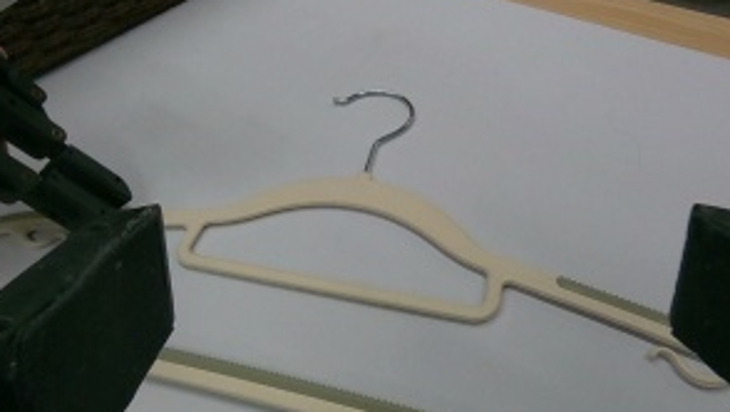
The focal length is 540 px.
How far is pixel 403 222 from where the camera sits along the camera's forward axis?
267 millimetres

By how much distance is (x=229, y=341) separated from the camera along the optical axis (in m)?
0.229

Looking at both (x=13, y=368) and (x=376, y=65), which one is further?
(x=376, y=65)

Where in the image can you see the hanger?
(343, 219)

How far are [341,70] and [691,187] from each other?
0.722ft

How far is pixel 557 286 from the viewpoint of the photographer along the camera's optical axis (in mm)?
234

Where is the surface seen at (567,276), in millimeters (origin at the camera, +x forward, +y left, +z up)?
(238, -89, -31)

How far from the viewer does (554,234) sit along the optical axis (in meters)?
0.255

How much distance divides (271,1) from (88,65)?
150 mm

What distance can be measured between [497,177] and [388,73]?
117mm

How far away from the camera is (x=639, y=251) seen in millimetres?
244

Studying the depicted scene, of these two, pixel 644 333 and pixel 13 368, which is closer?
pixel 13 368

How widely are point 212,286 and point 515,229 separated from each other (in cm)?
14.5

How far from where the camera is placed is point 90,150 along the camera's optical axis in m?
0.325

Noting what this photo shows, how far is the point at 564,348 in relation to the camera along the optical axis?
215 millimetres

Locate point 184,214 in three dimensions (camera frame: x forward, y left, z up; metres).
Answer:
(0.281, 0.093, -0.004)

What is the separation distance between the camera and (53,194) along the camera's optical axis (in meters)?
0.251

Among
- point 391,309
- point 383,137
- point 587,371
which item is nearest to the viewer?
point 587,371
